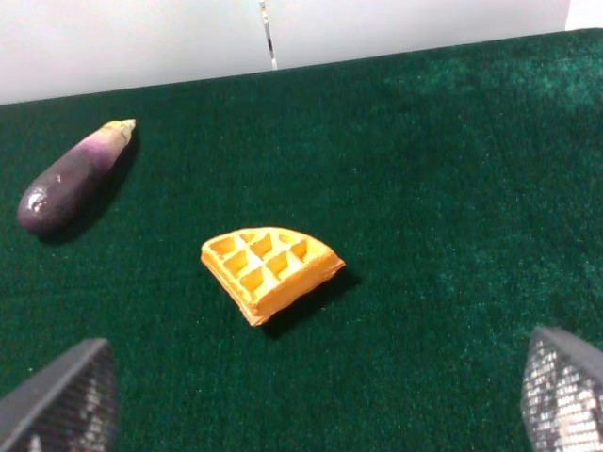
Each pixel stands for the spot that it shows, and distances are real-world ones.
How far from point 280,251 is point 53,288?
204mm

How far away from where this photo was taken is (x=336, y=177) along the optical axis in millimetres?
538

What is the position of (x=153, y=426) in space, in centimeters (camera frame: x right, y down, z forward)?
(-10.4, 13.8, 40.1)

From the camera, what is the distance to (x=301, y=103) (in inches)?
24.33

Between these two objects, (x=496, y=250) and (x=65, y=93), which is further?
(x=65, y=93)

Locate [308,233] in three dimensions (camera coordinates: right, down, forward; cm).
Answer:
(0.4, 0.6, 49.7)

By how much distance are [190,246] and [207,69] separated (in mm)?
342

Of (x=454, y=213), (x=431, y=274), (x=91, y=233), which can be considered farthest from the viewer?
(x=91, y=233)

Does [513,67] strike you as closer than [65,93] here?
Yes

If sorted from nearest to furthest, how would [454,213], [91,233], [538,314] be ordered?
[538,314] → [454,213] → [91,233]

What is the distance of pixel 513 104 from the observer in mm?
575

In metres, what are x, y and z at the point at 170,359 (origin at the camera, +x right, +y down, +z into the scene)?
(-0.100, 0.100, 0.434)

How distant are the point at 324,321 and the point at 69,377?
0.351 m

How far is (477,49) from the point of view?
643 mm

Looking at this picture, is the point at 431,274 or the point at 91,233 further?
the point at 91,233

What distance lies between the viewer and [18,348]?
45.7cm

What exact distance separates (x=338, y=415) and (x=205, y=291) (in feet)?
0.498

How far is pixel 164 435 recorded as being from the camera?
1.297ft

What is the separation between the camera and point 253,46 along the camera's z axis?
74.2cm

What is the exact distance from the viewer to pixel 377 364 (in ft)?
1.342

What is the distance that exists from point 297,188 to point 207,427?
0.231 metres

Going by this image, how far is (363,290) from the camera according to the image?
45.1cm

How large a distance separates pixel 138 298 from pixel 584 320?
342 millimetres
